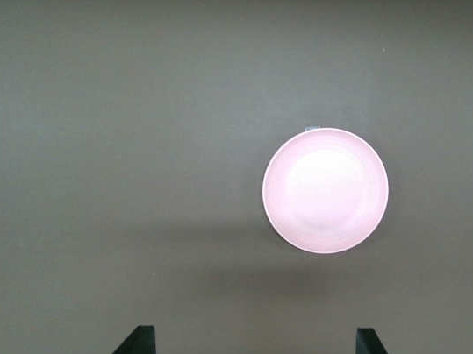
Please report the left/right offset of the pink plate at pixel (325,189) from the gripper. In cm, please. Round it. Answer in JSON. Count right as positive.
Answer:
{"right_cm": 9}
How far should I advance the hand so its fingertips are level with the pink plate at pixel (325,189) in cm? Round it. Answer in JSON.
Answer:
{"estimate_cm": 39}
